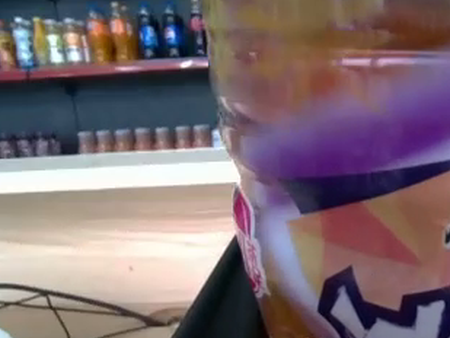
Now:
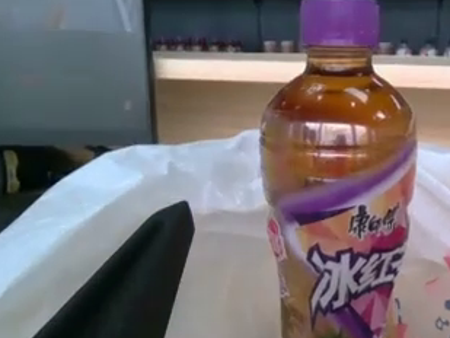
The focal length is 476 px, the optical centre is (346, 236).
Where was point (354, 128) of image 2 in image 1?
out of view
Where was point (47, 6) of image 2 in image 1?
out of view
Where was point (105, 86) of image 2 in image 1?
out of view
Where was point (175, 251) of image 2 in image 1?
on the gripper
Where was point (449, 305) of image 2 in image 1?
out of view
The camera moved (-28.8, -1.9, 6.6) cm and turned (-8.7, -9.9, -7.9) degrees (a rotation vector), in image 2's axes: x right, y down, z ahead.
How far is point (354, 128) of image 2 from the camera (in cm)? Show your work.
Match in image 1: out of view, so can't triangulate
Depth ≈ 15.1 cm
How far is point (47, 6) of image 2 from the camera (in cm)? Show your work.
Match in image 1: out of view, so can't triangulate
Depth ≈ 42.1 cm
